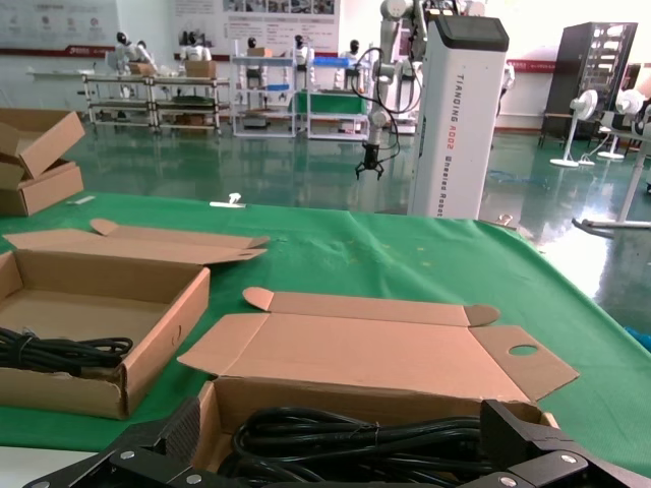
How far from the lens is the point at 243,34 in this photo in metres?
4.840

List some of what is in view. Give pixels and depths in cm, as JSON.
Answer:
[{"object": "bundles", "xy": [356, 442], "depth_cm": 28.4}]

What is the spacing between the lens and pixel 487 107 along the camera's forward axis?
5.300 ft

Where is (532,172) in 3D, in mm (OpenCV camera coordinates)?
(2171, -773, 4188)

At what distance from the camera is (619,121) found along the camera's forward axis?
333.6 cm

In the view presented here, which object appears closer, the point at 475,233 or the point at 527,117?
the point at 475,233

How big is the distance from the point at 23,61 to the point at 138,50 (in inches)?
60.94

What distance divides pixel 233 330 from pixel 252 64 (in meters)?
5.023

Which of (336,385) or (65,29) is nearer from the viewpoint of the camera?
(336,385)

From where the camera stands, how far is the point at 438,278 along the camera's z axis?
0.641 meters

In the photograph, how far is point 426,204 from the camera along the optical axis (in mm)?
1763

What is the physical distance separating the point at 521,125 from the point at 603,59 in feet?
3.688

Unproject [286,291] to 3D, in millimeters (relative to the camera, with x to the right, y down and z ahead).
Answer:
(-59, 67, 582)

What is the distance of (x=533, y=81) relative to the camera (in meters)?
5.208

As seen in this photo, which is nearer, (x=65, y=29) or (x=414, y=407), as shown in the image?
(x=414, y=407)

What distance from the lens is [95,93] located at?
4985mm

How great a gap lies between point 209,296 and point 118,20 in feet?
18.237

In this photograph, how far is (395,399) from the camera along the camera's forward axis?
1.052 ft
